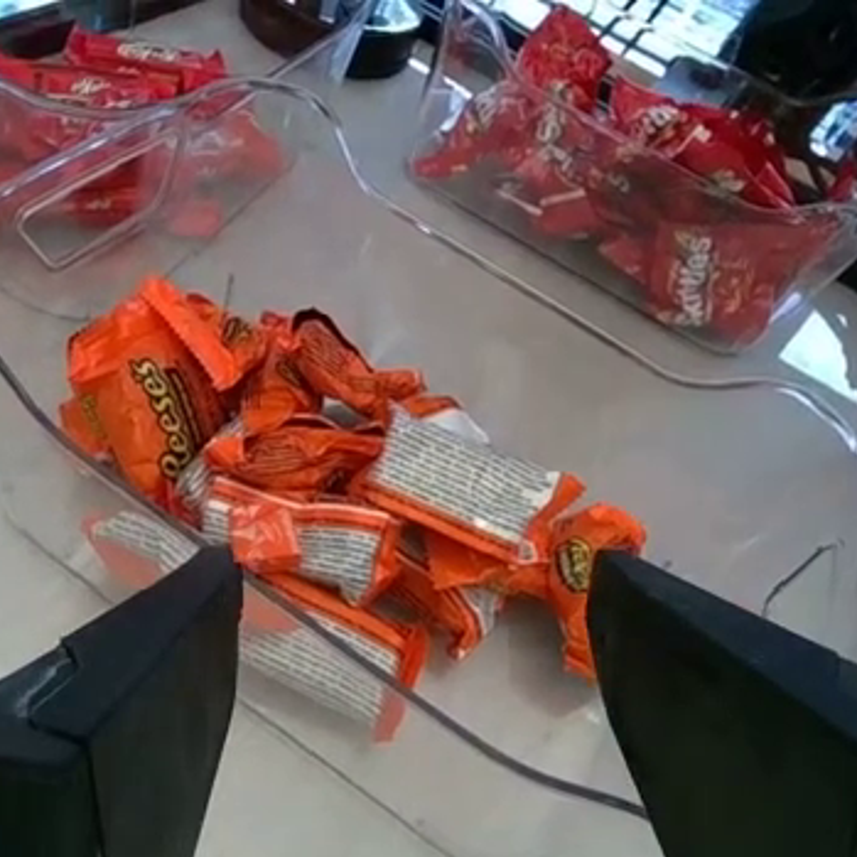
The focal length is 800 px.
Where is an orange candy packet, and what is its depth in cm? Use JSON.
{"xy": [146, 394], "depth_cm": 27.3}
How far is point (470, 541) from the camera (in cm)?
26.5
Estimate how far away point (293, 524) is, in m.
0.262
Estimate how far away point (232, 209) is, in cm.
40.4
